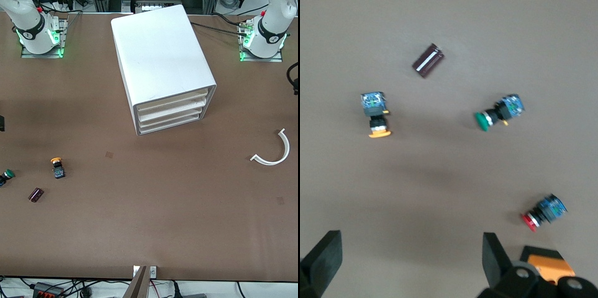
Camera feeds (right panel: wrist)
> Gripper needs to face the dark cylinder at pixel (428, 60). What's the shift across and up/down, in cm?
1.1 cm to the right and 17.9 cm up
> Figure out the distance from the fingertips to the red button at pixel (544, 212). [cm]
38.2 cm
> Alignment to the green button at pixel (498, 113), two components please: lateral and vertical. [cm]
13.2 cm to the right and 9.3 cm up
> Should the hand be moved left or right to match up with the yellow button at pixel (376, 114)?
left
> How far must the end effector move forward until its tips are level with the green button at pixel (498, 113), in cm?
26.6 cm
> how far do the fingers have to go forward to get to the dark cylinder at pixel (428, 60)
[cm]
25.5 cm
> Please estimate how far the yellow button at pixel (376, 114) lies ahead of the gripper tips along its pointing axis. [cm]
26.5 cm
